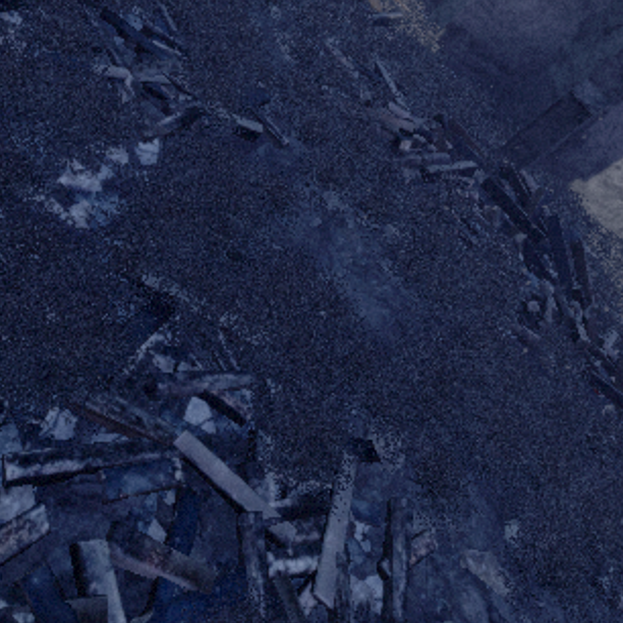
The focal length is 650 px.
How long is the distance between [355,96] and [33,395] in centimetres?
826

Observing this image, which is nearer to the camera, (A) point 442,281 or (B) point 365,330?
(B) point 365,330

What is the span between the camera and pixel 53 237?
5466 mm

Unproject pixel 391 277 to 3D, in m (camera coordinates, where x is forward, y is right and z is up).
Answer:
(9.04, 1.07, 0.51)

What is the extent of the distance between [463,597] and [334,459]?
6.23 ft

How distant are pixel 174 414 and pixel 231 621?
1.65 meters

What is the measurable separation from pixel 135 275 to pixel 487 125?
10999mm

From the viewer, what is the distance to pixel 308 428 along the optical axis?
645cm

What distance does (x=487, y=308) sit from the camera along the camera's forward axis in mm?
9536

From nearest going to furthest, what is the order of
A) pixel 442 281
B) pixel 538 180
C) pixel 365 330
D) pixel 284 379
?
pixel 284 379, pixel 365 330, pixel 442 281, pixel 538 180

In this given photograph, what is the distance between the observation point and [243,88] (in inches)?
357

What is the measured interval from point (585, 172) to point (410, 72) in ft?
15.6

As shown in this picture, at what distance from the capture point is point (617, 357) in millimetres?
11405

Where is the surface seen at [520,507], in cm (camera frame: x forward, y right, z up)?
(805, 234, -218)

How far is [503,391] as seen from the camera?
8.89m

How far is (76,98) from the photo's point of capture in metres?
6.52

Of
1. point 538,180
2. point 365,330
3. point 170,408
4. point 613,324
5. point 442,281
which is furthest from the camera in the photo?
point 538,180

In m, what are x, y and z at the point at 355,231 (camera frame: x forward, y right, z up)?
(9.01, 0.58, 1.15)

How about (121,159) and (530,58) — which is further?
(530,58)

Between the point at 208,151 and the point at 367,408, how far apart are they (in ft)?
11.0

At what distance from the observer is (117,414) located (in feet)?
17.4

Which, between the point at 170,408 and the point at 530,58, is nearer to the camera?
the point at 170,408

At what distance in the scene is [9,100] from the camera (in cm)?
598
